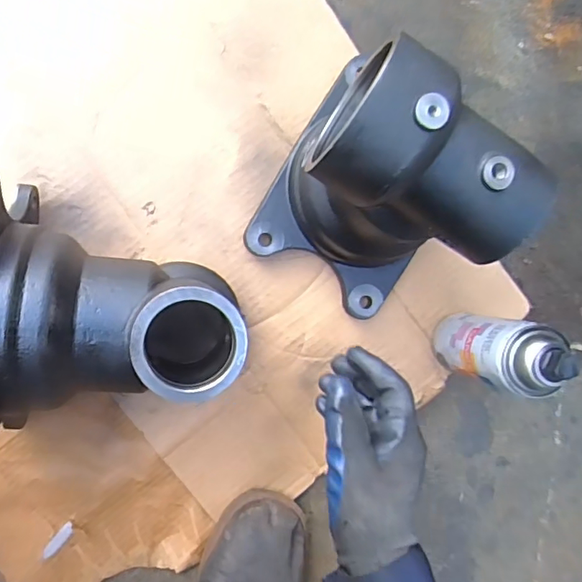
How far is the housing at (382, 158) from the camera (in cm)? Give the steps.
Edges: (400, 33), (257, 255)
Physical span ~ 21.0 cm
Span in pixels = sqrt((400 - 257)**2 + (255 - 33)**2) = 264 px
Focal length ~ 510 px
Distance = focal length * physical span / span in pixels = 510 * 21.0 / 264 = 40.6 cm
